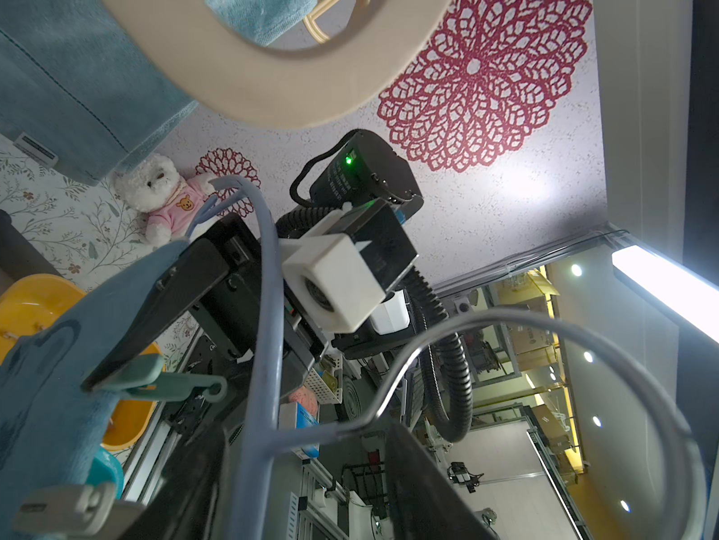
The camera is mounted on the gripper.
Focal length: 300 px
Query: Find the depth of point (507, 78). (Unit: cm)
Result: Depth: 67.8 centimeters.
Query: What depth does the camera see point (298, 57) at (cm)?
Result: The camera is 7.1 centimeters from point (298, 57).
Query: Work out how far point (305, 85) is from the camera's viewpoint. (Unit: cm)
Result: Estimated at 7.4 centimeters.
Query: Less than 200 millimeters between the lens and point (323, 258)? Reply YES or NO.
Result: YES.
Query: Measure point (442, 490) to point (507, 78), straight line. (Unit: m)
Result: 0.787 meters or so.
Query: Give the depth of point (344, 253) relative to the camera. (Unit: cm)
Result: I'd estimate 11.4 centimeters.
